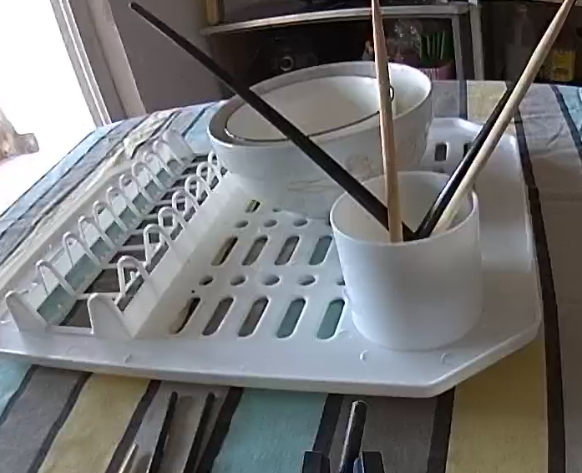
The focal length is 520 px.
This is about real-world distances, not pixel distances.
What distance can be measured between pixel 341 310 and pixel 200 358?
0.260 feet

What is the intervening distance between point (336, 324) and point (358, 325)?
18mm

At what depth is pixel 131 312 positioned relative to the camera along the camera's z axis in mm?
293

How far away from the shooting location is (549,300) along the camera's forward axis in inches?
10.01

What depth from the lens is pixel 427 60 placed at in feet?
3.932

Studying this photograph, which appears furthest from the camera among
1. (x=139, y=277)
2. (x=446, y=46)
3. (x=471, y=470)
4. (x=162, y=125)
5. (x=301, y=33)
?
(x=301, y=33)

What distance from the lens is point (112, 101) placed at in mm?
1289

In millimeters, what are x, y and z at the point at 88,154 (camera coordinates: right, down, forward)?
(-265, -116, 636)

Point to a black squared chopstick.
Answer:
(352,439)

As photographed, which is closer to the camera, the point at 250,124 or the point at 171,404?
the point at 171,404

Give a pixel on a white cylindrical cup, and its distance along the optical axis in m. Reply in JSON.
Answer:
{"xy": [411, 281], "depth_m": 0.211}

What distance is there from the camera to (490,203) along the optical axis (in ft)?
1.046

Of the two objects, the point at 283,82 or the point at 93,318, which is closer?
the point at 93,318

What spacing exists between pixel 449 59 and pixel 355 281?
111.0 cm

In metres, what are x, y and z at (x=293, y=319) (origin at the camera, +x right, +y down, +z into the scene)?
(0.001, 0.045, 0.276)

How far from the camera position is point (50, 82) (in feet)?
4.390

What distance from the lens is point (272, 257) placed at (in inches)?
13.00

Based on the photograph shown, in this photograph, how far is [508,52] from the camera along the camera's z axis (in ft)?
4.322

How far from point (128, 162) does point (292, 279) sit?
0.306 metres
